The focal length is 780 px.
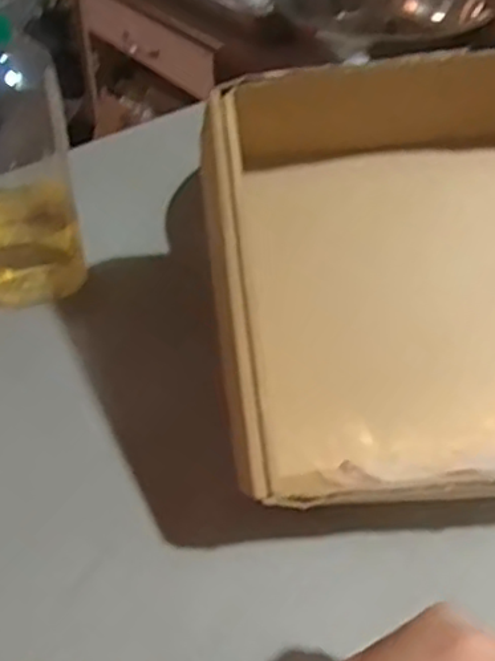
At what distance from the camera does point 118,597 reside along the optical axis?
42.3cm

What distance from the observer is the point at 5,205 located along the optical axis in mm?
579

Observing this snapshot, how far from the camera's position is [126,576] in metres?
0.427

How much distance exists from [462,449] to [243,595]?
0.155 m

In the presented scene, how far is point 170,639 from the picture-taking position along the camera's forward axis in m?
0.414

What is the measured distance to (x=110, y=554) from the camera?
17.04 inches

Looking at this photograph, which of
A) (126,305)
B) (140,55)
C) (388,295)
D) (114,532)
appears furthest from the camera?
(140,55)

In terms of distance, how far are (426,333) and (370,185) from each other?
0.323ft

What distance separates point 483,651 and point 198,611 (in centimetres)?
18.0

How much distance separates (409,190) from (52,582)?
31.1cm

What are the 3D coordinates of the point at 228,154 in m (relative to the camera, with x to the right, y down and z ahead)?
(-0.009, -0.087, 0.378)

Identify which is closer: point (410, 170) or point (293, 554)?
point (293, 554)

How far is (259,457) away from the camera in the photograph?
36.4 centimetres

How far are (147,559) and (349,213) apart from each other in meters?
0.234

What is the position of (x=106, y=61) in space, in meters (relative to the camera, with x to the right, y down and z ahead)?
(-0.253, -0.484, 1.357)

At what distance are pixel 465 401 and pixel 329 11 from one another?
557 mm

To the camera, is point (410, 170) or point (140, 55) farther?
point (140, 55)

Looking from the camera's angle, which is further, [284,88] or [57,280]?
[57,280]

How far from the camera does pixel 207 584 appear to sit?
0.429 meters

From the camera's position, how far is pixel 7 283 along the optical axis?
1.899ft

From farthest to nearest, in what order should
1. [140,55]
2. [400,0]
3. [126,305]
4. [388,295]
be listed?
1. [140,55]
2. [400,0]
3. [126,305]
4. [388,295]

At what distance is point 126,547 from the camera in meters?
0.434

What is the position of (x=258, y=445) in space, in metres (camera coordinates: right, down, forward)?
(0.004, 0.052, 0.363)
